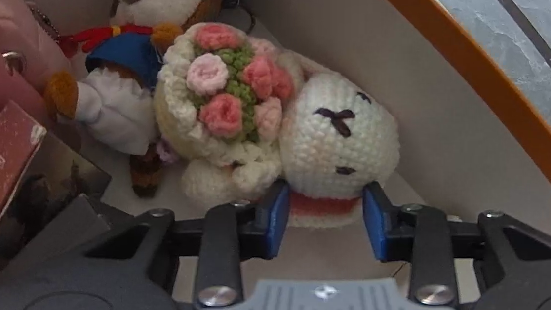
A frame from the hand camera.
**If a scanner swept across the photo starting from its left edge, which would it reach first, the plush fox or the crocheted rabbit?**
The plush fox.

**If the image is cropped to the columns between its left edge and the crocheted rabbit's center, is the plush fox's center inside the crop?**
Yes.

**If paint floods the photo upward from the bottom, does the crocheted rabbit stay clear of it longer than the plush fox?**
No.

